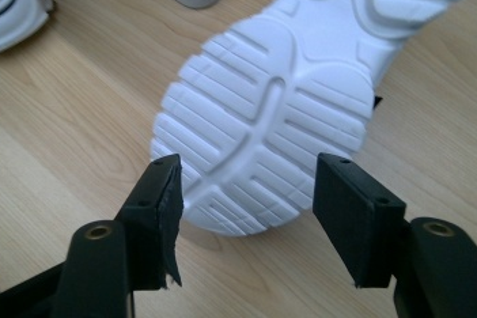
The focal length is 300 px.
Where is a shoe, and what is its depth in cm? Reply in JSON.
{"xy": [267, 105], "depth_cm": 14.7}
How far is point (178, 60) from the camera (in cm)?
23.7
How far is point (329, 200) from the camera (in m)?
0.092
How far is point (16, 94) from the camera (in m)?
0.233
